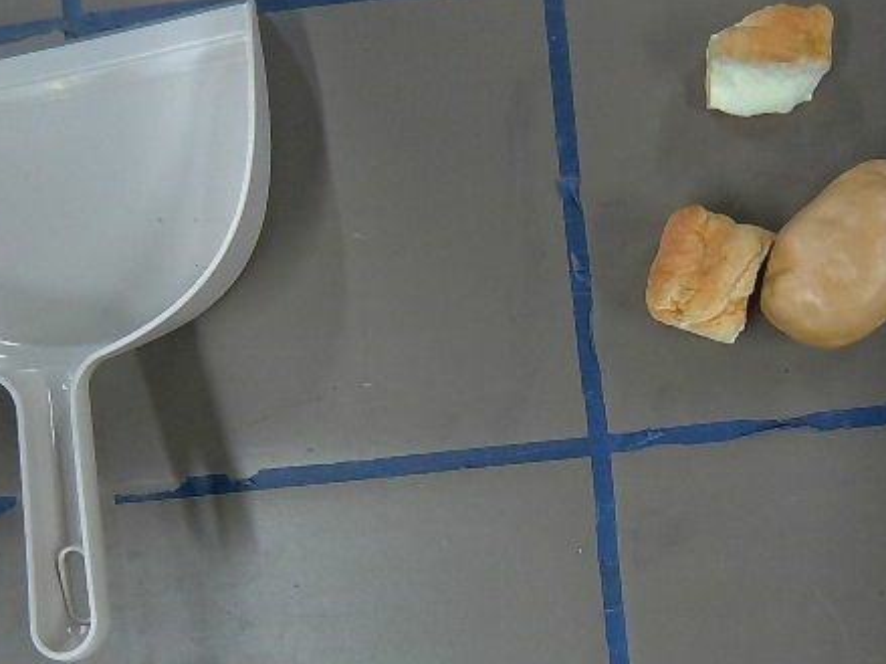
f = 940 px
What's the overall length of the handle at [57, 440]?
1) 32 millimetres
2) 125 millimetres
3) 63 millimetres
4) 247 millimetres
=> 2)
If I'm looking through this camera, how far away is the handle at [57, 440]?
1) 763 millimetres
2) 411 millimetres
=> 2)
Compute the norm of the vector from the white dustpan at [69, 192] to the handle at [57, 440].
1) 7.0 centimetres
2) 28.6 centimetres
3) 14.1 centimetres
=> 3)
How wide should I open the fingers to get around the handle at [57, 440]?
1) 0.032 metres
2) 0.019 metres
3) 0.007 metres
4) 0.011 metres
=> 1)
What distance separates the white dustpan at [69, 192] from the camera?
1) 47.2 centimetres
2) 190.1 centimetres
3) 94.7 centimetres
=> 1)
